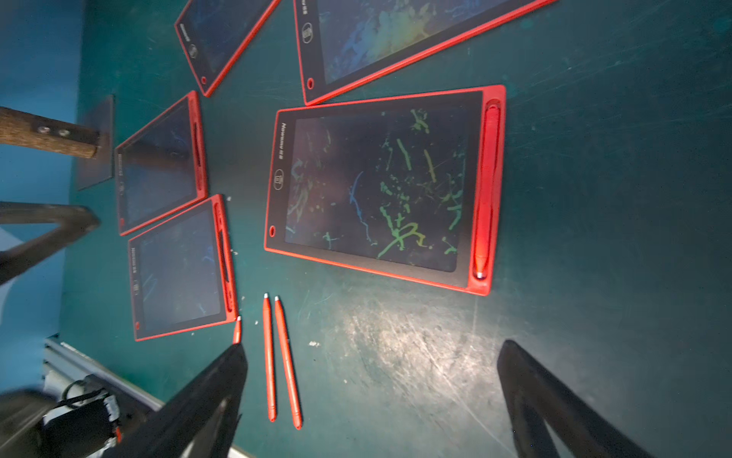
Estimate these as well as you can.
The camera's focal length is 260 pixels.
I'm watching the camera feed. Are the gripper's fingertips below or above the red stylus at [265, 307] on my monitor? Below
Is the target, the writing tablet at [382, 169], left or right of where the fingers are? Right
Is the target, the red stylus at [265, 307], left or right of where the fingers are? Left
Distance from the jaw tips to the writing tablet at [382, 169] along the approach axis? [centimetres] Approx. 15.8 centimetres
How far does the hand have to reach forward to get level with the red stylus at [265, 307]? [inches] Approx. 5.6 inches
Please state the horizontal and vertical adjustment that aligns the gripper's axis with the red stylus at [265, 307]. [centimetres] Left: 11.1 centimetres, down: 12.0 centimetres
